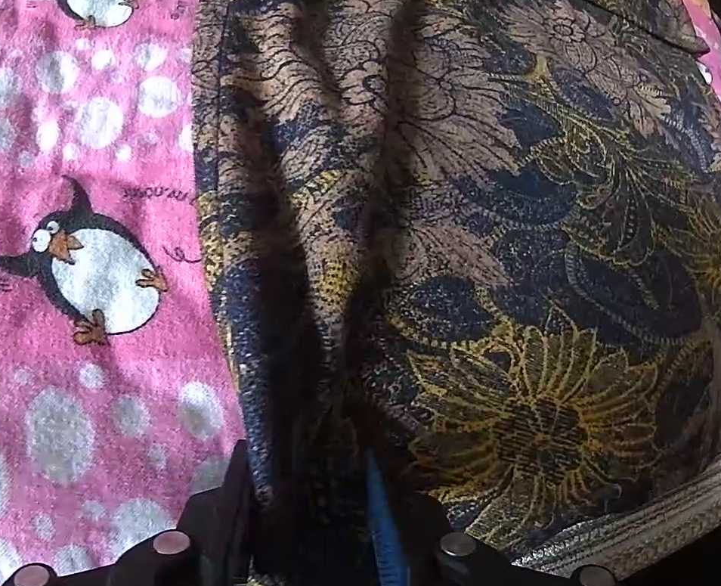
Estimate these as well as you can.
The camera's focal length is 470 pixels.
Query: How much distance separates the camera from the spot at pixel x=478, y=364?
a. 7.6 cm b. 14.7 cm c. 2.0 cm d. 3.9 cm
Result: b.
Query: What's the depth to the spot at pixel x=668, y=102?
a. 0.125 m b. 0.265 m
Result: b.
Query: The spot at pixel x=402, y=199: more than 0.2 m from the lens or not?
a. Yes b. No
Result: b.
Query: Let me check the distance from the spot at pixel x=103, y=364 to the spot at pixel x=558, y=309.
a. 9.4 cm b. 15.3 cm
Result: b.
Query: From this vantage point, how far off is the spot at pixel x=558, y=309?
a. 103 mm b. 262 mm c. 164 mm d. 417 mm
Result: c.
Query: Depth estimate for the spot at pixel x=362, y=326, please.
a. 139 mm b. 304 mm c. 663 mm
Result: a.
